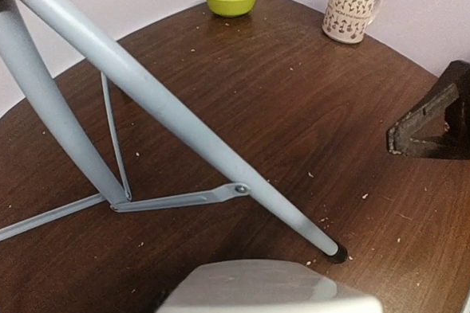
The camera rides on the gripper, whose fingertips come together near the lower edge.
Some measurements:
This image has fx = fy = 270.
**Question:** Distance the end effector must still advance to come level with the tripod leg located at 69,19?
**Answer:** approx. 26 millimeters

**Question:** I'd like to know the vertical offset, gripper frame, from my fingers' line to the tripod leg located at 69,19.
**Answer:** up by 107 millimeters

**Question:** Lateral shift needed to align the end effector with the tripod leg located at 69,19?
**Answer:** left by 71 millimeters

